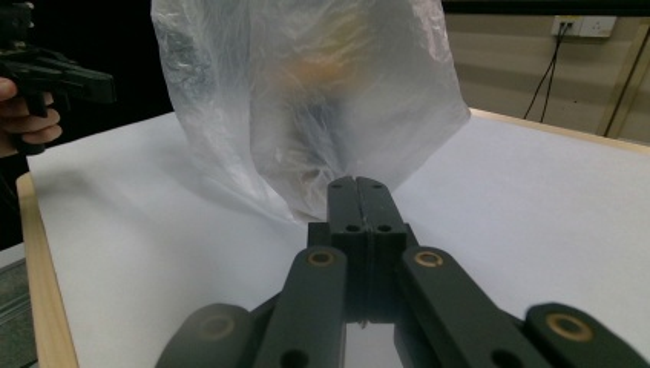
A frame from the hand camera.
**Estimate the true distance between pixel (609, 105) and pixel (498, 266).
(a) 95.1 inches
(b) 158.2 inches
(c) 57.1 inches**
(c) 57.1 inches

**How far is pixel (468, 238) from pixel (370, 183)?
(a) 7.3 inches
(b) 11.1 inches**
(a) 7.3 inches

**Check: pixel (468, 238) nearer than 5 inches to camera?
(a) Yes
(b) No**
(b) No

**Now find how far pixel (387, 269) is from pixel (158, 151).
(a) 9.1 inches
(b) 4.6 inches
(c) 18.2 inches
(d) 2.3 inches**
(c) 18.2 inches

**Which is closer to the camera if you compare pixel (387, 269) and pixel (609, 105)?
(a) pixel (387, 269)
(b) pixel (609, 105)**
(a) pixel (387, 269)

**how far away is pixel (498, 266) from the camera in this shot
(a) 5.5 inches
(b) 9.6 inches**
(b) 9.6 inches

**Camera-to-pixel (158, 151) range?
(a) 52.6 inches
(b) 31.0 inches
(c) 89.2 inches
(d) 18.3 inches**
(d) 18.3 inches

